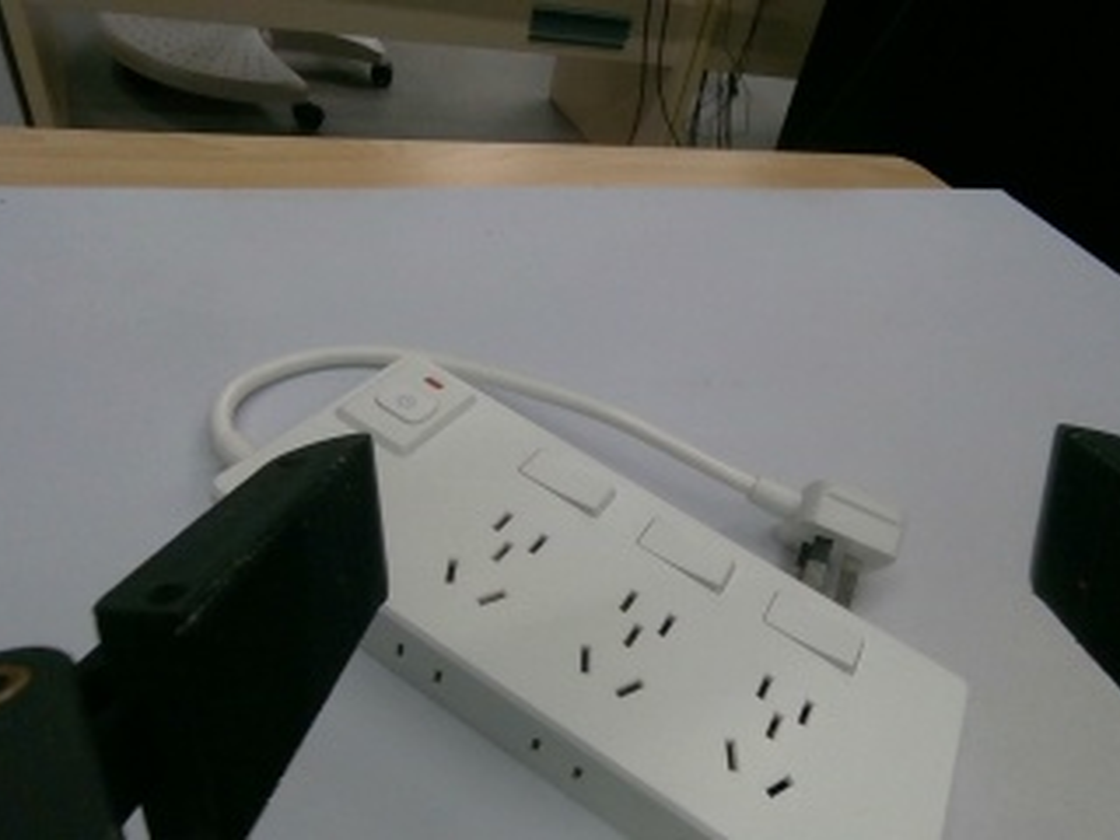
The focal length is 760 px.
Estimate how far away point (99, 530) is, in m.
0.217
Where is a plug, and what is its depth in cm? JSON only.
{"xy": [845, 530], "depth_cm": 25.1}
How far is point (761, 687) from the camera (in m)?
0.207
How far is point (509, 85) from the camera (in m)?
2.145
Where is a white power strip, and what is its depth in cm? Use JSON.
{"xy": [726, 712], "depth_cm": 19.9}
